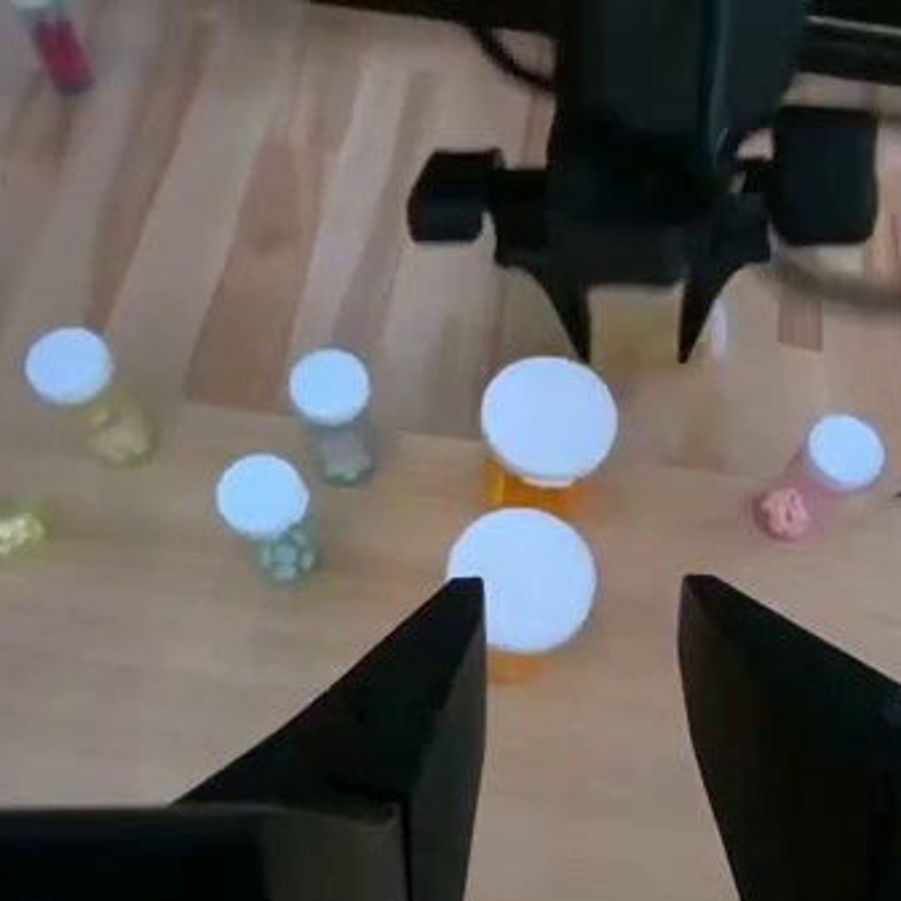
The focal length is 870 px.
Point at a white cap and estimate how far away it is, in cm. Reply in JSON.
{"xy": [520, 549], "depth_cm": 26.5}
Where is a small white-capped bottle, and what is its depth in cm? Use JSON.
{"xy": [70, 359], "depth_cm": 28.6}
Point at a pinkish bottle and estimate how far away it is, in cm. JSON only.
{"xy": [835, 466], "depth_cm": 29.3}
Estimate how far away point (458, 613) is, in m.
0.09
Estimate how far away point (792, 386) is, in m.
0.43
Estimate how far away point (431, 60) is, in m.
0.51
